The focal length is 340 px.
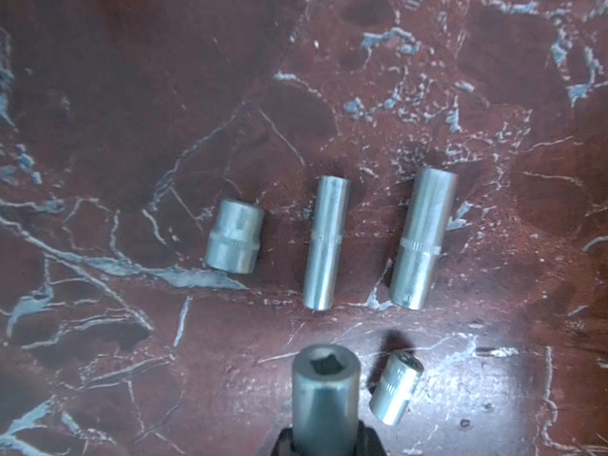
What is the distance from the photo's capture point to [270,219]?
13.4cm

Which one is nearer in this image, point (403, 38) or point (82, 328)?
point (403, 38)

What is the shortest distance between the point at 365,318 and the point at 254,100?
9.0cm

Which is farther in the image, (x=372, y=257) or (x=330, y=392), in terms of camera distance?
(x=372, y=257)

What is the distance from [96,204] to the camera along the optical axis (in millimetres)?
139

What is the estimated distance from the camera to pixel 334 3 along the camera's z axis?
0.406ft

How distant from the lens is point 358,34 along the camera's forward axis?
12.4 centimetres

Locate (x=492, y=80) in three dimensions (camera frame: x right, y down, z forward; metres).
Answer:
(0.069, -0.050, 0.122)

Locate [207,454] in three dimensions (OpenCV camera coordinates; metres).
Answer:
(-0.043, 0.095, 0.149)

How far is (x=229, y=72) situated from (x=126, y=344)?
11.1cm

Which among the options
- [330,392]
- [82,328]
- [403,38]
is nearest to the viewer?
[330,392]

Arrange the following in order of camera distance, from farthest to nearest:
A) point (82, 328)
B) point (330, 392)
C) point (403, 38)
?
point (82, 328) > point (403, 38) > point (330, 392)

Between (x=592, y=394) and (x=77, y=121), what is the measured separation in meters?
0.233

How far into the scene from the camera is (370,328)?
13.6 centimetres

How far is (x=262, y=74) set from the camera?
5.06 inches

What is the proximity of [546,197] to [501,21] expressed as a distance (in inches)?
2.45

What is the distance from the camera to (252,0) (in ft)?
0.413

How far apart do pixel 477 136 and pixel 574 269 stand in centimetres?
6.4

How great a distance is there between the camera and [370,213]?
0.430 feet

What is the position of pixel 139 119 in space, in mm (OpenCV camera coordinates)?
(-61, -38, 134)

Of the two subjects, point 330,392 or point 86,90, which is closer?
point 330,392

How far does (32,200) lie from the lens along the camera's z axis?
0.141 metres

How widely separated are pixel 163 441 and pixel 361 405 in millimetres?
90
